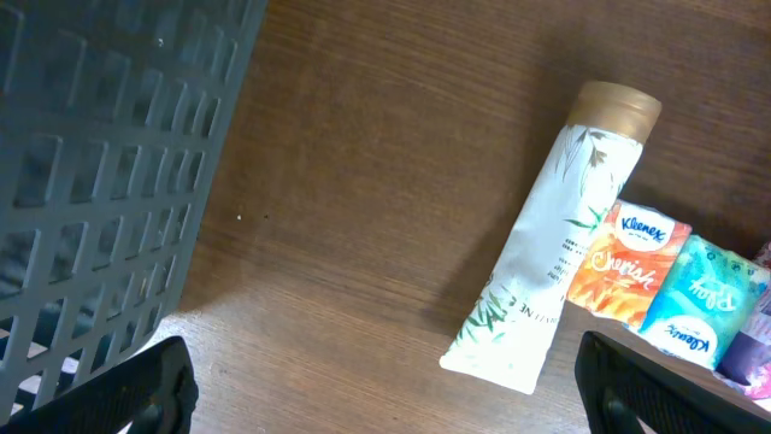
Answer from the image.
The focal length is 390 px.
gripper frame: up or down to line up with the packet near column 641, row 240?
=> Down
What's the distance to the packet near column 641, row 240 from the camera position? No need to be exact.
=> 25 cm
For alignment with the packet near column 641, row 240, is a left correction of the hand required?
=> No
